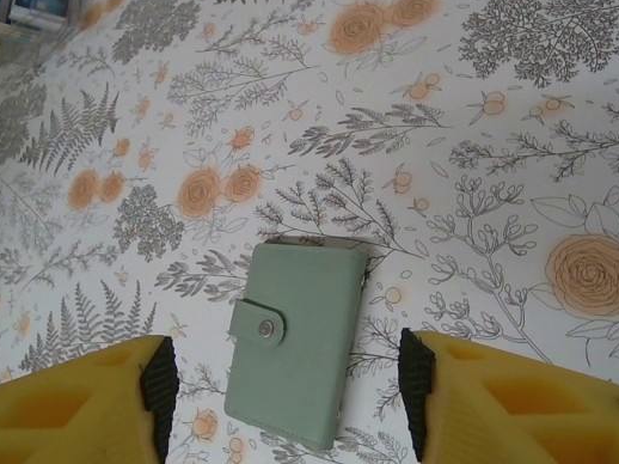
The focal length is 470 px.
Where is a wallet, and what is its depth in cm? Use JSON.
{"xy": [293, 321], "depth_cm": 26.7}
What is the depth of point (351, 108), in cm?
32.1
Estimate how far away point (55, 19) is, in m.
0.555
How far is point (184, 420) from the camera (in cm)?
30.1
